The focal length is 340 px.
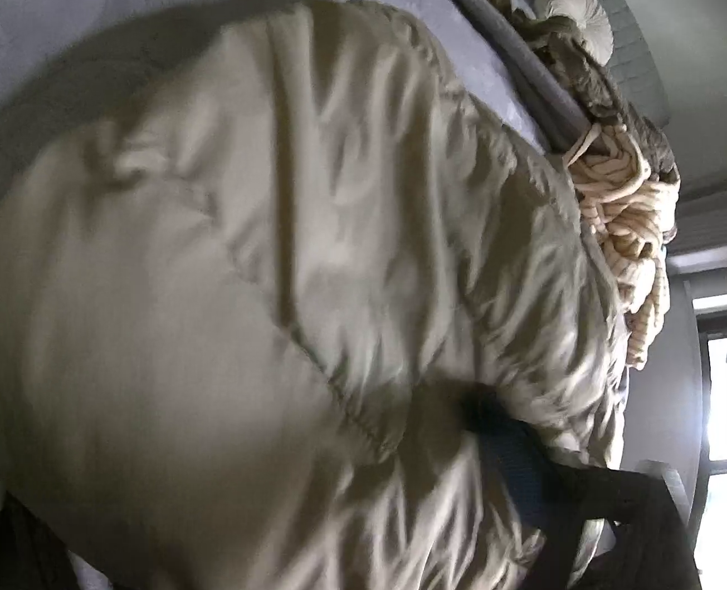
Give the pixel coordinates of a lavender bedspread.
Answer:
(30, 11)

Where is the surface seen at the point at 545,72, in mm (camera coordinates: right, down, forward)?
(254, -299, 348)

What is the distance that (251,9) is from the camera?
106 mm

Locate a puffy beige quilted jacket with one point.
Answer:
(236, 301)

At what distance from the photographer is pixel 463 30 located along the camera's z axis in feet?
0.957

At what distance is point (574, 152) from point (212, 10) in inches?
18.56

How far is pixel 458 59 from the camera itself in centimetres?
24.7

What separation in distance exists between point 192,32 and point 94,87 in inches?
1.77

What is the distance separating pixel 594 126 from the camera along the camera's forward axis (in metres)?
0.366

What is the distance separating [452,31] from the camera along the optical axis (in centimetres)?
26.3

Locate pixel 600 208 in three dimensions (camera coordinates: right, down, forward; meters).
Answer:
(0.398, -0.140, 0.461)

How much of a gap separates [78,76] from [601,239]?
26.39 inches

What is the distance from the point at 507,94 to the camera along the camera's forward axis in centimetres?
33.9

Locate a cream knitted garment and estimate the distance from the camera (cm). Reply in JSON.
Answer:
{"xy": [620, 212], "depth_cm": 44.3}

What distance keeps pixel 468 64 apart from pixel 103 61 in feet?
0.999

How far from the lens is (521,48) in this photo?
0.338 m

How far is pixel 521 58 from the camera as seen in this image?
1.158 ft
